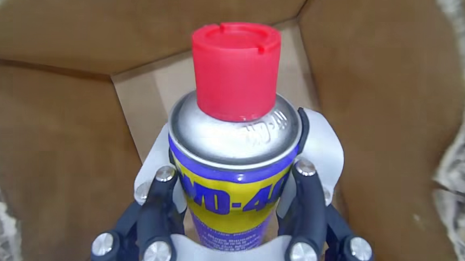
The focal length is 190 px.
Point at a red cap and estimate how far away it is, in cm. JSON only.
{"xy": [235, 56], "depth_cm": 5.8}
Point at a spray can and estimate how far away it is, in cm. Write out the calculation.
Location: (234, 133)
Endpoints: (169, 136), (299, 136)
Span in pixels = 299 - 169 = 130 px
Physical span: about 5.4 cm
Distance from the camera = focal length * physical span / span in pixels = 190 * 5.4 / 130 = 7.9 cm
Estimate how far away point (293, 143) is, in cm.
7.9
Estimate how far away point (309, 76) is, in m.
0.209
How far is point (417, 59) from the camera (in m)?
0.083
